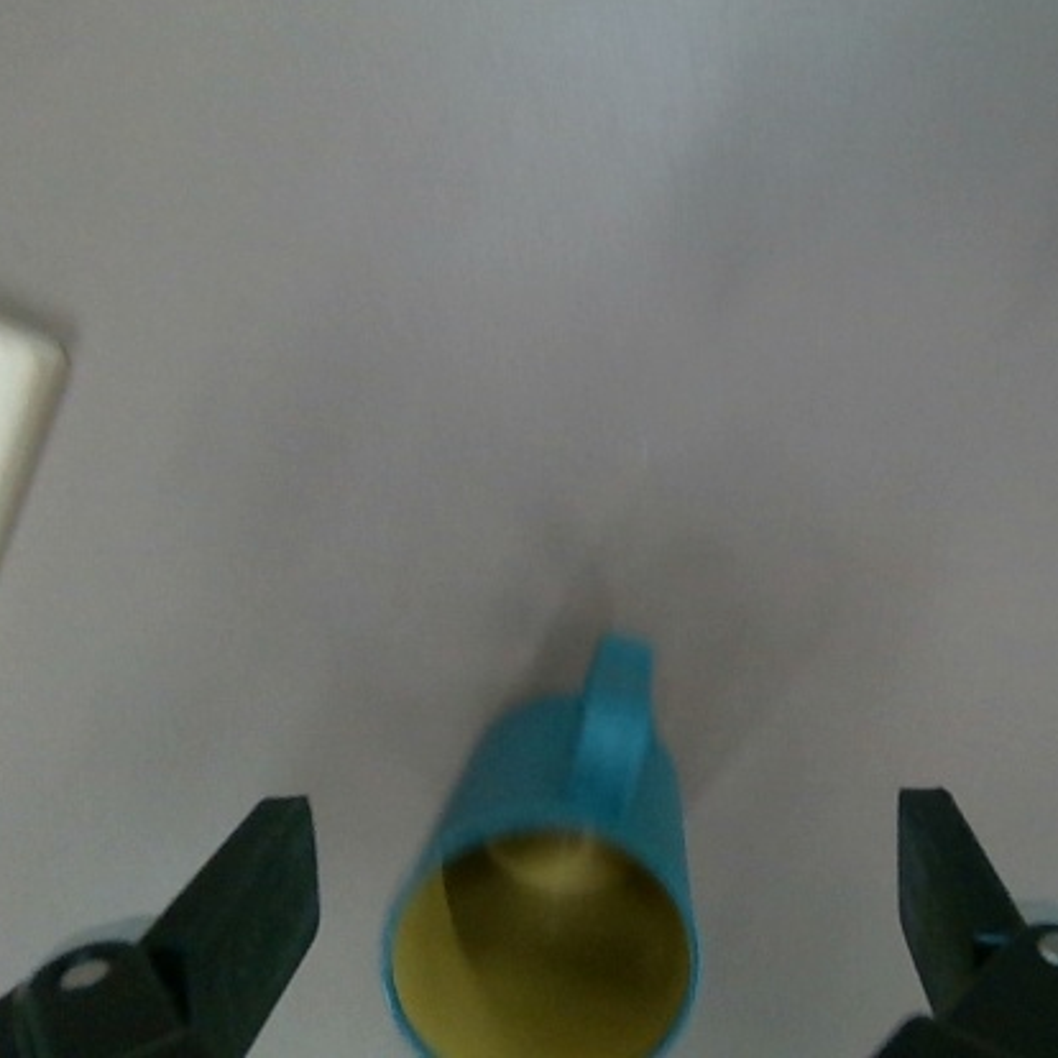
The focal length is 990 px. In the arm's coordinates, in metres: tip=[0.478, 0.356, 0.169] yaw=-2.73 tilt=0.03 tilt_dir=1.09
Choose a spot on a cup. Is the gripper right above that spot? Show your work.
Cup: at (540, 936)
Going straight down, the gripper lands at: (647, 563)
Offset right in the picture ≈ -0.034 m
Offset up in the picture ≈ -0.112 m
Picture right, in the arm's axes = (cos(yaw), sin(yaw)) = (cos(-2.73), sin(-2.73)) = (-0.916, -0.400)
Picture up, in the arm's axes = (-sin(yaw), cos(yaw)) = (0.400, -0.916)
Move = offset right · picture right + offset up · picture up = -0.034 · (-0.916, -0.400) + (-0.112) · (0.400, -0.916) = (-0.014, 0.116) m
Target = tip + move = (0.478, 0.356) + (-0.014, 0.116) = (0.464, 0.472) m
Distance to move = √((-0.014)² + 0.116²) = 0.117 m
Lined up (within 0.02 m)? 0.117 ≥ 0.02, so no
